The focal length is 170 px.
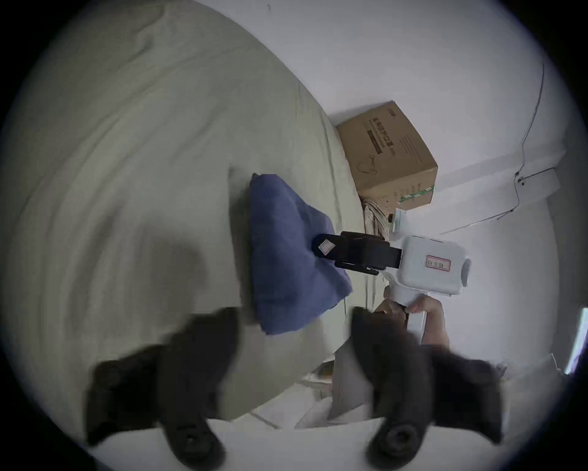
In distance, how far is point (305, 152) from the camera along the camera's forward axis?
0.40m

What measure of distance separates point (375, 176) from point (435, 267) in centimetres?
84.3

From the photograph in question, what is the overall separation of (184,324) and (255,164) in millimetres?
211

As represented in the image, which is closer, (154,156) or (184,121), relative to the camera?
(154,156)

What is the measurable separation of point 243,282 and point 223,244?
0.04 meters

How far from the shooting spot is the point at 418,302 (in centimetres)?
18.8

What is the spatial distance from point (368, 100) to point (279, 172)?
1.13 metres

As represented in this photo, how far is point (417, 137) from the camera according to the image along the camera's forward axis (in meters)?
0.74

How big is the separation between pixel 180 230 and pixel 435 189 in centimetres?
256.7

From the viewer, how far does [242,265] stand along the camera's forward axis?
0.17 metres

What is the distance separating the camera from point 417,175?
745 mm

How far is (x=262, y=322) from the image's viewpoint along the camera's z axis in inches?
6.19

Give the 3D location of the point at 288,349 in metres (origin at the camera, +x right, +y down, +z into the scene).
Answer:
(-0.007, 0.138, 0.184)

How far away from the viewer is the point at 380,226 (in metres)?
0.84

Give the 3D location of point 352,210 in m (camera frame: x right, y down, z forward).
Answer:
(0.228, -0.101, 0.652)

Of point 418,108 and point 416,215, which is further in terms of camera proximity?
point 416,215

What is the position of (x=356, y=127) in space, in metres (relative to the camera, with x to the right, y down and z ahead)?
(0.421, -0.746, 0.992)

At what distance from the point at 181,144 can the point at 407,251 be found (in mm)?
275

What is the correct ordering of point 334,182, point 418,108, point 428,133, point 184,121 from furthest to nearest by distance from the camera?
point 428,133
point 418,108
point 334,182
point 184,121

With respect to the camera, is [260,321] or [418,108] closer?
[260,321]

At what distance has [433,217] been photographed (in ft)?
7.35

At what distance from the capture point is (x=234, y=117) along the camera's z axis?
8.30 inches

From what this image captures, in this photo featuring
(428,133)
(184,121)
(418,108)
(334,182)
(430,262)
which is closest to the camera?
(184,121)
